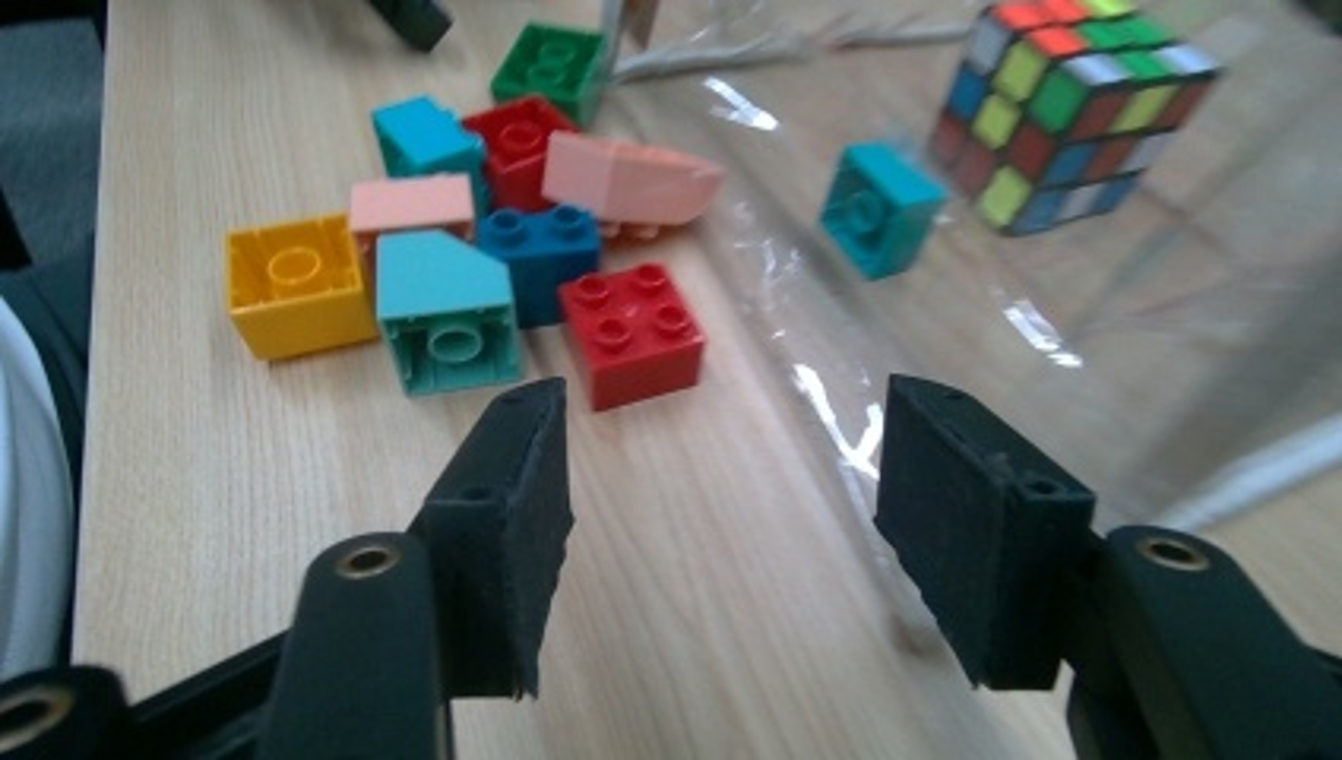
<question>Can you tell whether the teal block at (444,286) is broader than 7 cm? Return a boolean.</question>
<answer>false</answer>
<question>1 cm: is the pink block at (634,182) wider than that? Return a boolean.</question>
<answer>true</answer>
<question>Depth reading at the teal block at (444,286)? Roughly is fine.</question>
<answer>about 17 cm</answer>
